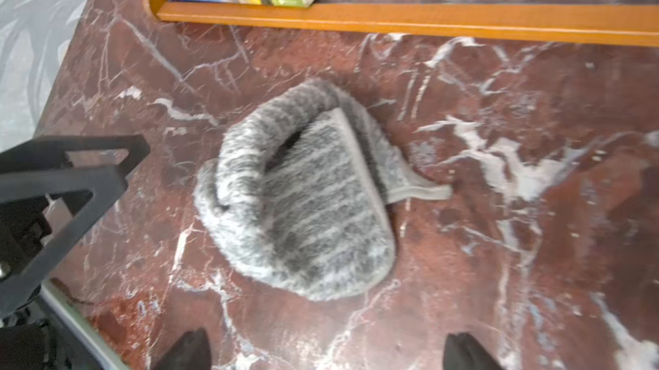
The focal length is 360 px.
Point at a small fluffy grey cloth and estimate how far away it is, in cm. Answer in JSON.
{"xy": [302, 181], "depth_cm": 22.6}
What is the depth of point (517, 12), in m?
0.217
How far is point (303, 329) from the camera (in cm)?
26.1
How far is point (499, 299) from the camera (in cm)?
20.6
